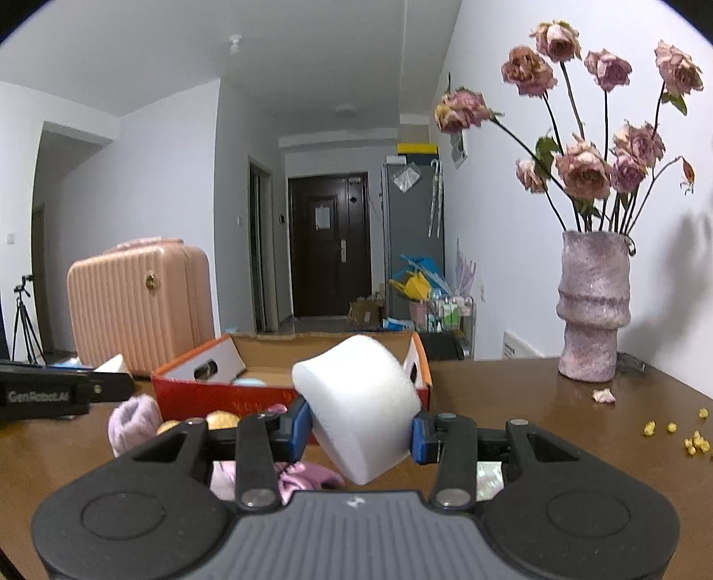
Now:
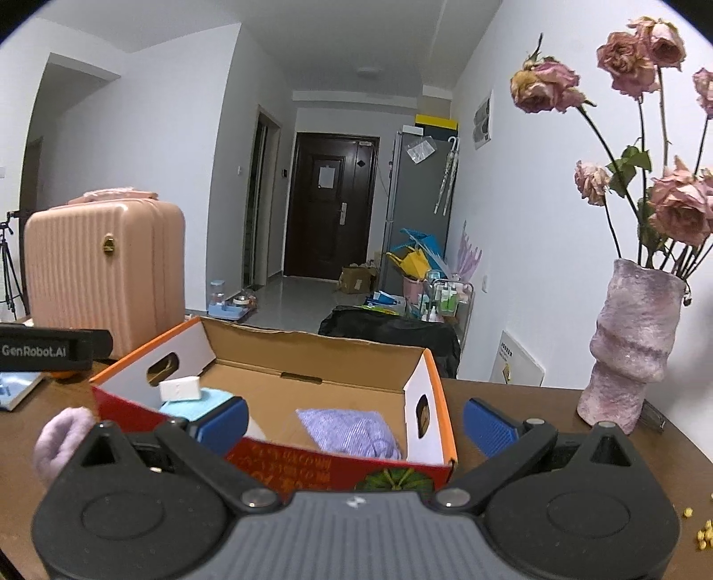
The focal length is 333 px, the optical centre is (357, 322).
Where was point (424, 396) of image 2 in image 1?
[414, 363]
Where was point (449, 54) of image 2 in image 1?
[418, 81]
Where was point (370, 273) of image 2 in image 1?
[377, 304]
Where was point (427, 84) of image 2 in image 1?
[404, 112]
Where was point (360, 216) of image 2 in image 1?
[360, 251]
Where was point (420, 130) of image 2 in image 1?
[403, 159]
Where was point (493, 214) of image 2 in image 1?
[480, 226]
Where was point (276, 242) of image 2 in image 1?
[283, 287]
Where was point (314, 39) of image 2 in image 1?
[291, 86]
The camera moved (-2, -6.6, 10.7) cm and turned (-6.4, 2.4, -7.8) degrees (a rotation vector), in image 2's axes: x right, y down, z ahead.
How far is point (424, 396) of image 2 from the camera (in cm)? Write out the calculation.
In image 1: (414, 363)
Lens distortion: small
With the camera's turn undone = (414, 363) rotated by (6.4, -2.4, 7.8) degrees = (396, 332)
Disparity in y = 332 - 396 = -64 px
Pixels from centre = 332 - 322 = 10 px
Depth = (focal length · move down - pixels from centre · move ahead) / disparity = (333 · (-6.6) - 10 · 10.7) / (-64) = (-2197.8 - 107) / (-64) = -2304.8 / (-64) = 36.0 cm
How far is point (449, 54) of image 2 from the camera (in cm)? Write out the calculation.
In image 1: (418, 81)
Lens distortion: too large to triangulate
Estimated depth ≈ 213.0 cm
